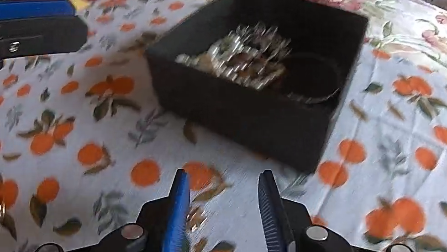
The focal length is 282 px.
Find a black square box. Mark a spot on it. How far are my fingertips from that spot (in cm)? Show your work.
Where the fingertips would meet: at (226, 187), depth ≈ 12.9 cm
Black square box: at (238, 112), depth ≈ 16.4 cm
Ahead = object depth − fingertip depth = 16.4 − 12.9 = 3.5 cm
Right of the fingertips ≈ 0.8 cm
Down from the fingertips ≈ -3.5 cm
Straight-line distance = √(ahead² + right² + down²) = √(3.5² + 0.8² + (-3.5)²) = 5.0 cm
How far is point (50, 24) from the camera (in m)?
0.108
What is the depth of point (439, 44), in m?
0.740
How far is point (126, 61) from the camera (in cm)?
27.0
